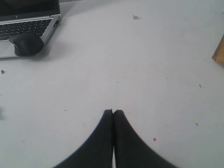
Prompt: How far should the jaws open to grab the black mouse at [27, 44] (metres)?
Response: Maybe 0.06 metres.

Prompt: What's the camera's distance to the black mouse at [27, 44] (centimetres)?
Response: About 38 centimetres.

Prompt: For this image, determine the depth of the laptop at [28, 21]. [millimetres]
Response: Estimated at 533 millimetres.

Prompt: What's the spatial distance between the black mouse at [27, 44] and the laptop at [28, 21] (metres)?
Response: About 0.19 metres, straight-line.

